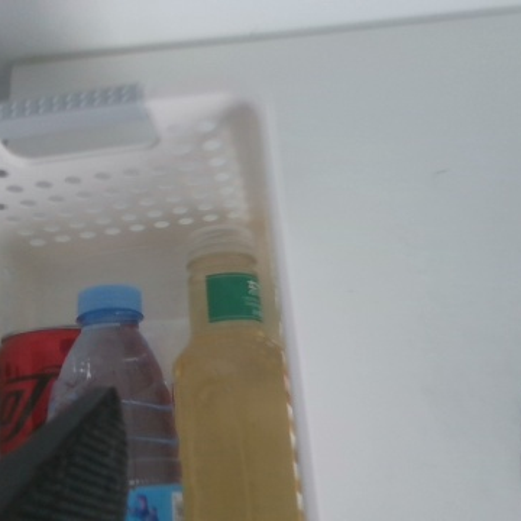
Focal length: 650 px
Would the green label make it through a 0.017 meters-wide passage? Answer: no
The red soda can at (29, 391) is how far from the green label at (235, 297)? Answer: 0.116 meters
